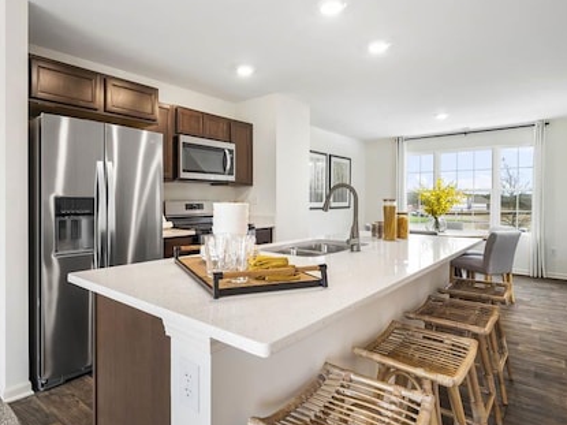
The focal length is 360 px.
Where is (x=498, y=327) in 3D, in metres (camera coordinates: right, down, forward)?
(1.36, 0.74, 2.50)

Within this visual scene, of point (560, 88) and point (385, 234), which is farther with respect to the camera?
point (560, 88)

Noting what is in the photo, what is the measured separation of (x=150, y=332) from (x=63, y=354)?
1.61 metres

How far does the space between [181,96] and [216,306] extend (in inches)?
128

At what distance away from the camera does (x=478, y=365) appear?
260 centimetres

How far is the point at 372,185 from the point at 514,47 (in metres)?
4.49

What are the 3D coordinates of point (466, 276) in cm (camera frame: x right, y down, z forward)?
(226, 80, 482)

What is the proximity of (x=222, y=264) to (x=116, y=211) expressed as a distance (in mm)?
1549

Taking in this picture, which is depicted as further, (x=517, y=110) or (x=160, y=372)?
(x=517, y=110)

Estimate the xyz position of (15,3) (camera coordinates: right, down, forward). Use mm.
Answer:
(-1582, -1233, 1946)

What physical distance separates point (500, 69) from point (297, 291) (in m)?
3.35

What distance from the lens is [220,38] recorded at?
2.63 m

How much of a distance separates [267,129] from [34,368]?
313cm

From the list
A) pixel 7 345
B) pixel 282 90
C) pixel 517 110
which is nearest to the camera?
pixel 7 345

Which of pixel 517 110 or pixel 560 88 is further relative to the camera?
pixel 517 110

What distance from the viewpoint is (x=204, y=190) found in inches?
160

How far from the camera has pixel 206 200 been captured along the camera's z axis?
4.08 m

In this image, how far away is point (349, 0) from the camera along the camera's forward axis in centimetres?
219

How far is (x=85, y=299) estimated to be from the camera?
7.66 feet

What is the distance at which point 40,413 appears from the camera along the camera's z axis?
191cm

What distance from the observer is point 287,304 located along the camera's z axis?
1054mm

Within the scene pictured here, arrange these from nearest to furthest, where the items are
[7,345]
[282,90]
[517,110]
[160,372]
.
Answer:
[160,372] < [7,345] < [282,90] < [517,110]

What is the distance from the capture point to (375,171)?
7366 millimetres
